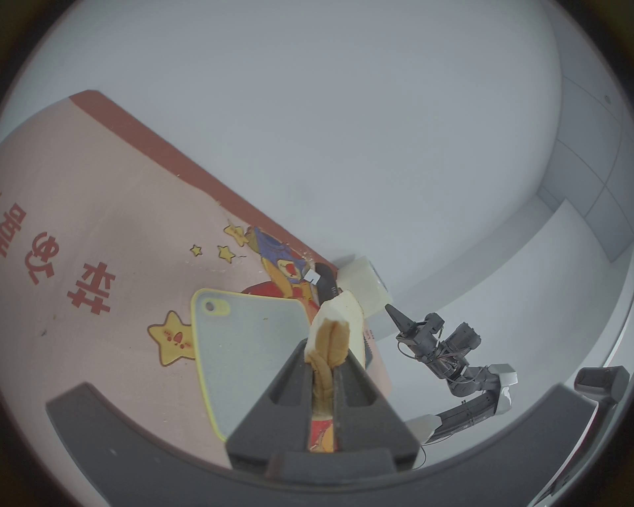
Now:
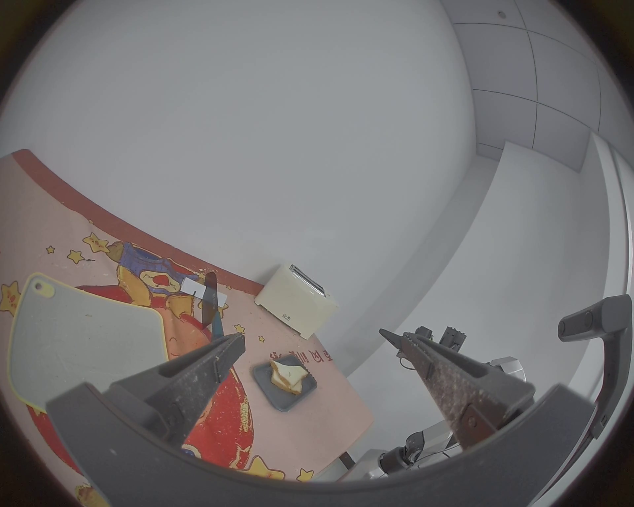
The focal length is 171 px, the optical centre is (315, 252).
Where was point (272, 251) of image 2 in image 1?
[354, 244]
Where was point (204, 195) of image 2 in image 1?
[325, 196]
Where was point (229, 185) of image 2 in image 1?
[348, 192]
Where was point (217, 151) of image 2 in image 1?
[349, 163]
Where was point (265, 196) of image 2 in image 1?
[370, 205]
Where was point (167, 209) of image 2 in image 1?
[289, 201]
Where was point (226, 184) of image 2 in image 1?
[346, 191]
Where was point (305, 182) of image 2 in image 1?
[401, 200]
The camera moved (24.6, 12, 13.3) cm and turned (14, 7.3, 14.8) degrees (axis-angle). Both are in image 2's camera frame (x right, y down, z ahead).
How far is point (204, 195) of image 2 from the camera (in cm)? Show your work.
Same point in image 1: (325, 196)
Lens distortion: too large to triangulate
Depth ~ 41.5 cm
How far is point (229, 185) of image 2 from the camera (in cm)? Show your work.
Same point in image 1: (348, 192)
Lens distortion: too large to triangulate
Depth ~ 44.0 cm
